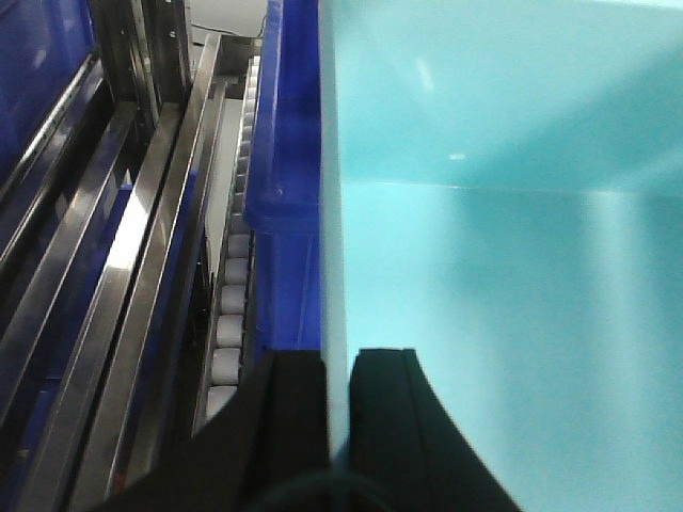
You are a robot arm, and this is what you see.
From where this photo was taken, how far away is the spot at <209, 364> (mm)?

~487 millimetres

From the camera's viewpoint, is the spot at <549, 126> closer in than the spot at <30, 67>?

yep

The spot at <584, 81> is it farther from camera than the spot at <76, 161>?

nope

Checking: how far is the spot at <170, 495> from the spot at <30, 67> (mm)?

~717 millimetres

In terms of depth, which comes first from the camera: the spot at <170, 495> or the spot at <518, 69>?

the spot at <170, 495>

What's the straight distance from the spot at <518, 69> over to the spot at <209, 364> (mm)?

~370 millimetres

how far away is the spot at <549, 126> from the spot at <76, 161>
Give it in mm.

~581 millimetres

